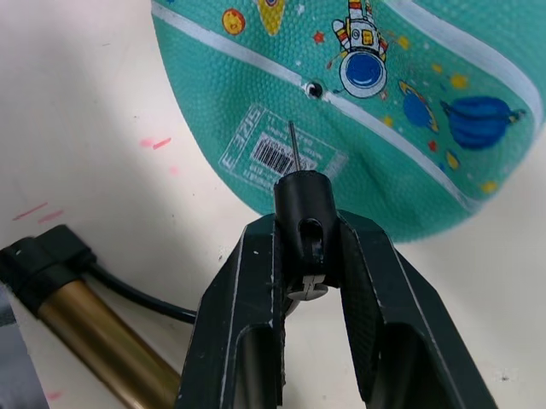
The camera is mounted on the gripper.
From where the picture was taken, the spot at (413, 71) is about 11 cm away.
The distance between the lens and the spot at (377, 206) is 14 cm.
Looking at the spot at (358, 358) and the spot at (94, 352), the one further back is the spot at (94, 352).
